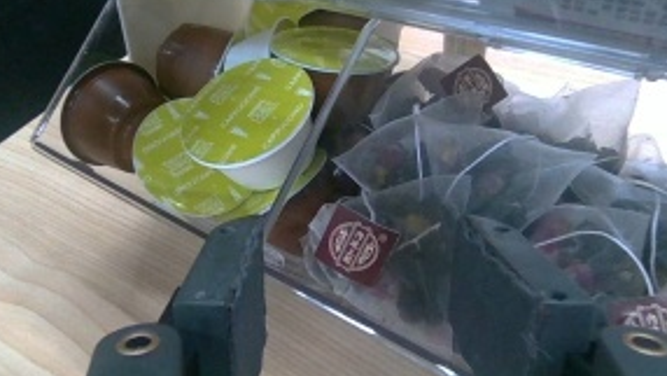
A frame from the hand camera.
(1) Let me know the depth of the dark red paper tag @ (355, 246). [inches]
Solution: 5.9 inches
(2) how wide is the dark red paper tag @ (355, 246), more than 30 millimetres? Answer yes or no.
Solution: no
